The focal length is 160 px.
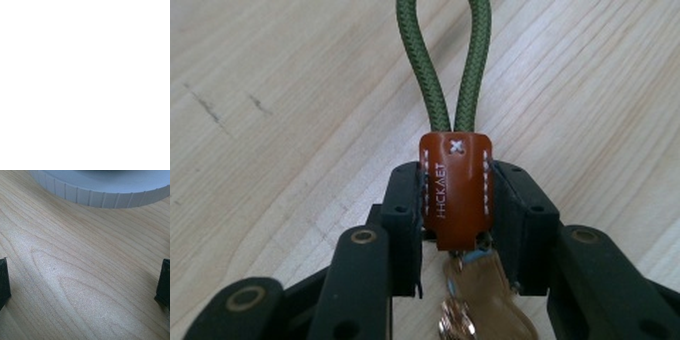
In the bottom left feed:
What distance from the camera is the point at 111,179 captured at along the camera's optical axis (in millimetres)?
125

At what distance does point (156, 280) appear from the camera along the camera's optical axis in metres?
0.104

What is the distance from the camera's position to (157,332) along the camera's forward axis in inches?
3.54

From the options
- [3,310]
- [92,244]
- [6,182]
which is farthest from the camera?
[6,182]

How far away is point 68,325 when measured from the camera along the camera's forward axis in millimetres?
87

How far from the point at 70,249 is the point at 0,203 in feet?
0.238

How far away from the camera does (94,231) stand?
0.118m

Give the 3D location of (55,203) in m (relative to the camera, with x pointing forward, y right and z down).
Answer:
(0.127, -0.024, -0.042)

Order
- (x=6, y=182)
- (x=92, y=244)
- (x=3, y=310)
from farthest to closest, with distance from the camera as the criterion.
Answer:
(x=6, y=182) → (x=92, y=244) → (x=3, y=310)

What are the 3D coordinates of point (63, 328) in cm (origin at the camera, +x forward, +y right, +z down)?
(8.6, -1.2, 4.1)

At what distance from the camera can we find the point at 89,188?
0.388ft

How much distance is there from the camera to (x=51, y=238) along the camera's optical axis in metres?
0.112

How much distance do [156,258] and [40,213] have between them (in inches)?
3.56

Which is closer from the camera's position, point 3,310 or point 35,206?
point 3,310

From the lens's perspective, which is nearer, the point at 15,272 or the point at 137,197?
the point at 15,272

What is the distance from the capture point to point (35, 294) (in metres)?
0.093

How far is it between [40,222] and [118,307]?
0.263 feet

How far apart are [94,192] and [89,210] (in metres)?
0.015

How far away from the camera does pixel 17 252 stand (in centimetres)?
10.4

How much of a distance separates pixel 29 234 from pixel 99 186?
0.063 metres

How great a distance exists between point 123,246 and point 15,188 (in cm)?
10.3

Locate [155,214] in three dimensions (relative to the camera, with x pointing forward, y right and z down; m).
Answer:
(0.130, 0.055, -0.032)

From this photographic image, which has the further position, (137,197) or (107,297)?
(137,197)
